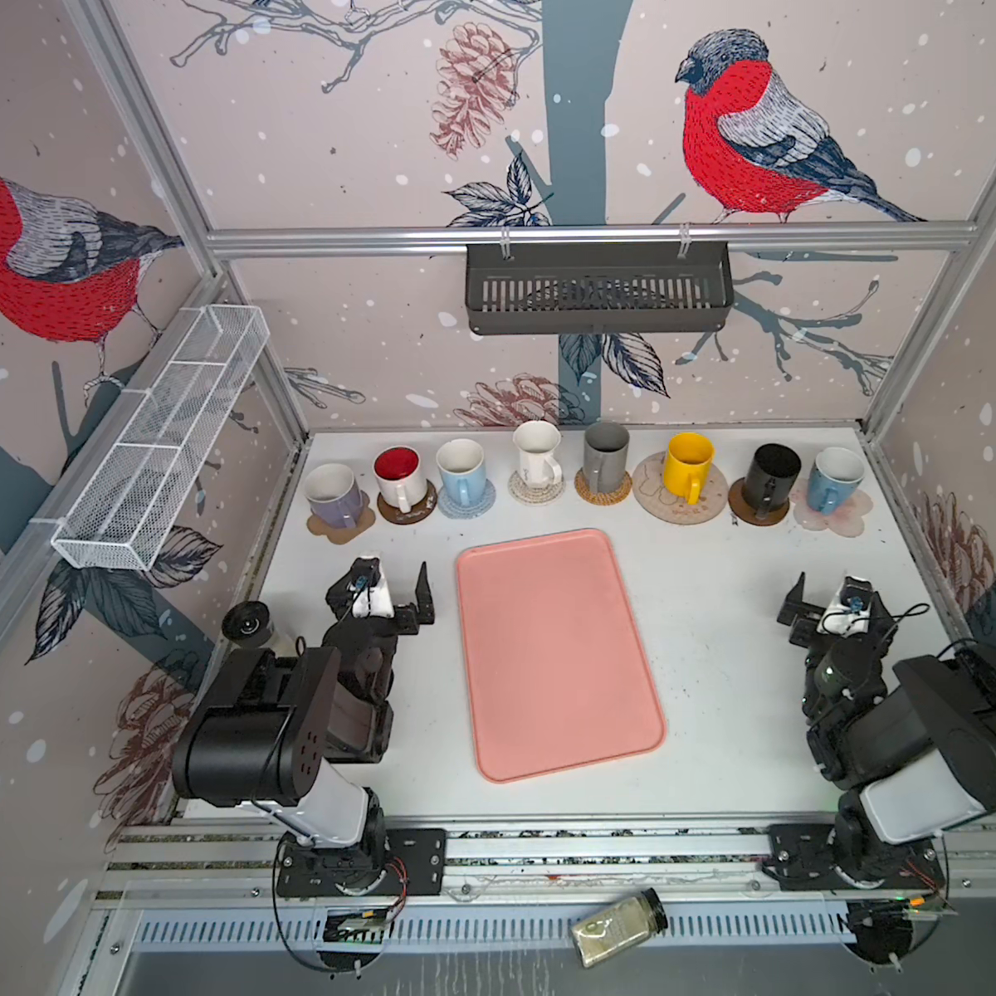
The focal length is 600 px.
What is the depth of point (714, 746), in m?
0.837
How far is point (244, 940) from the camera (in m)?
0.704
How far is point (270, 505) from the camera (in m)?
1.177
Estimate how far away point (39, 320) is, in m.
0.674
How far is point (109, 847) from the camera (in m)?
0.754
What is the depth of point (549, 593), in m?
0.996
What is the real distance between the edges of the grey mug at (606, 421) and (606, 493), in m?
0.130
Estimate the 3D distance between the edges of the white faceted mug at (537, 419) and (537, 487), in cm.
12.2
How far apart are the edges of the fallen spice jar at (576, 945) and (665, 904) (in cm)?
10.7
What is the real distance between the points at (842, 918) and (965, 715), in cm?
40.3
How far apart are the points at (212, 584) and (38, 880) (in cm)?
41.8
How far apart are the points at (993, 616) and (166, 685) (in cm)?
124.0
